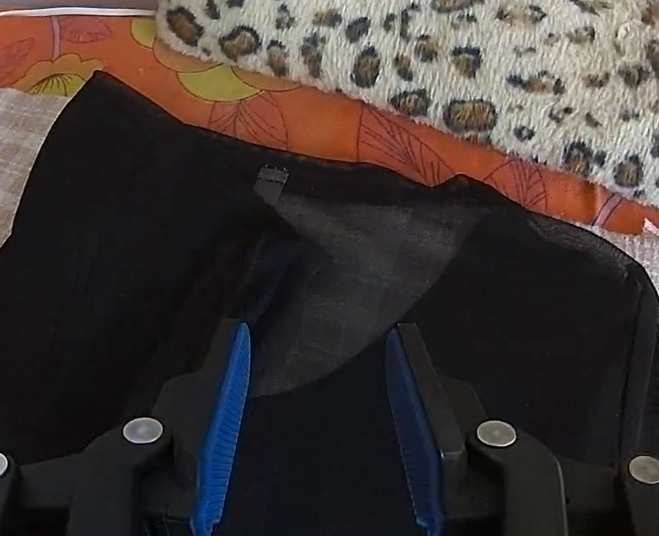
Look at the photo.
**From the camera's point of view, is the surface at x=135, y=430 more than 10 cm away? (yes/no)**
No.

**What's the camera depth reading for the surface at x=627, y=180? (Unit: centimetres) Digits only.**
23.0

**The surface at x=77, y=435 is it farther from camera than the surface at x=297, y=214? (yes/no)**
No.

**hey which is further back, the surface at x=208, y=63 or the surface at x=475, y=327**
surface at x=208, y=63

